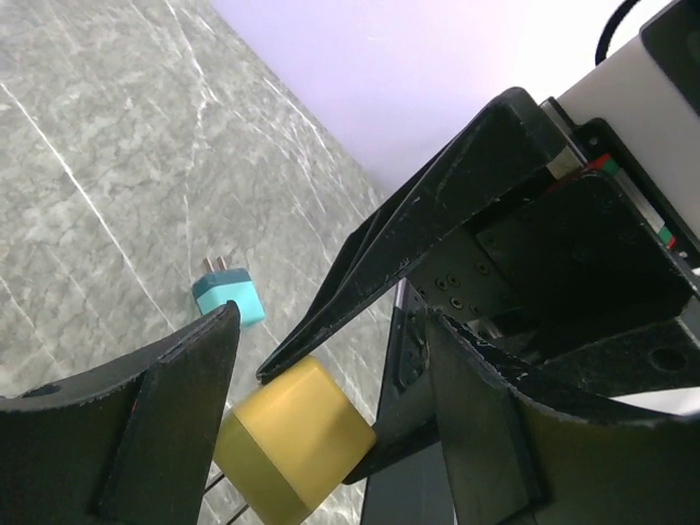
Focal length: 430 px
**If the gripper's fingertips can go 1 inch, is the yellow plug near (x=298, y=436) close enough to reach in a straight line?
Options: No | Yes**
No

**Tell me the move, in the camera's own directions (left/right, up/down, forward/back), that brings the yellow plug near (x=298, y=436) to where the teal plug near (x=222, y=284) is.
Options: left: 3.1 inches; up: 1.5 inches; forward: 7.3 inches | right: 3.1 inches; up: 1.5 inches; forward: 7.3 inches | left: 3.1 inches; down: 1.5 inches; forward: 7.3 inches | right: 3.1 inches; down: 1.5 inches; forward: 7.3 inches**
left: 3.1 inches; up: 1.5 inches; forward: 7.3 inches

